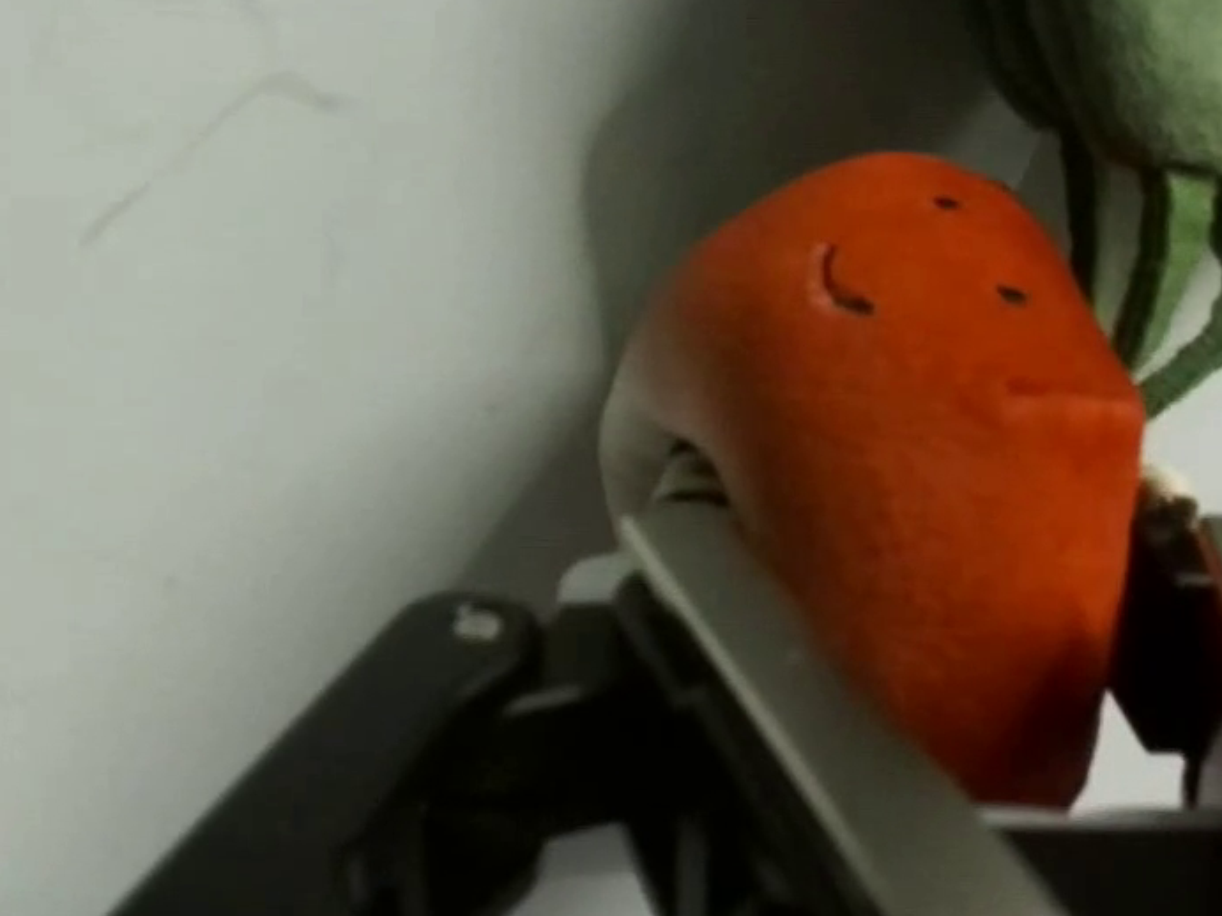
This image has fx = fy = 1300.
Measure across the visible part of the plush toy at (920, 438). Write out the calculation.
Actual span: about 5.9 cm
Endpoints: (689, 256), (1126, 601)
Span in the image = sqrt((1126 - 689)^2 + (601 - 256)^2) = 557 px
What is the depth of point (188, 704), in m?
0.205
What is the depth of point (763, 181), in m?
0.200
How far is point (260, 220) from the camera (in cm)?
18.5
